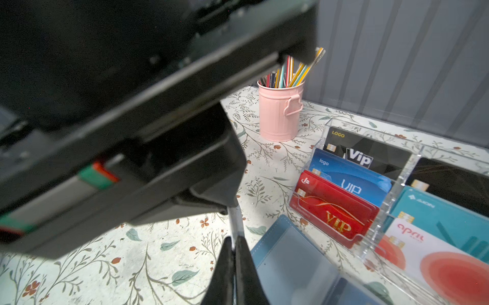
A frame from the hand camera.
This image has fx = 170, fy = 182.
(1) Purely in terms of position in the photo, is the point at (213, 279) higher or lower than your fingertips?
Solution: Lower
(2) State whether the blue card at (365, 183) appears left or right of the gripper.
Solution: right
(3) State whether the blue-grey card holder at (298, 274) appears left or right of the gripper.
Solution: right
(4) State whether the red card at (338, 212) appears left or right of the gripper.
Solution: right
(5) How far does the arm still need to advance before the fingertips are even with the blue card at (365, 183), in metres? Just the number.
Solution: 0.100
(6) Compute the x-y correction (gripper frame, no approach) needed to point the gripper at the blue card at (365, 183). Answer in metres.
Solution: 0.156 right / 0.038 down
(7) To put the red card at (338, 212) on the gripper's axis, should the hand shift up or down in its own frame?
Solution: down
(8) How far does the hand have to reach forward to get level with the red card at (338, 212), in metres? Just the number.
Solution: 0.093
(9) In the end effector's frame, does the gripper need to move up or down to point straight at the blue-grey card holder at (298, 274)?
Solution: down
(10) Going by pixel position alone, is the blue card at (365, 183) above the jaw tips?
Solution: Yes
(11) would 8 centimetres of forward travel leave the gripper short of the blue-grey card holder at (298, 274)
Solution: No
